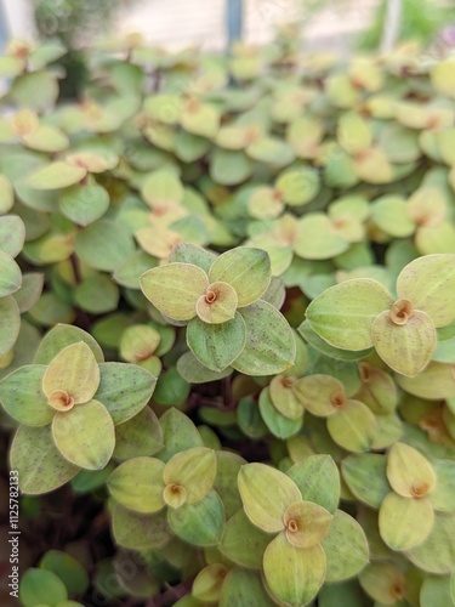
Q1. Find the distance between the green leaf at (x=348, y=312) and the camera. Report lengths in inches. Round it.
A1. 6 inches.

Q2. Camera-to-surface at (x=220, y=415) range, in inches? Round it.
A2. 7 inches.

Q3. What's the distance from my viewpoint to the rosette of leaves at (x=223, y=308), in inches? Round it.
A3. 6 inches.

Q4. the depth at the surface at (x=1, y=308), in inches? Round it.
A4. 7 inches.

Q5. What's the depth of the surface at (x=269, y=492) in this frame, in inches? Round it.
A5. 6 inches.

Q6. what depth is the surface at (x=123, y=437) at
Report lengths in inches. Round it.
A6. 6 inches.

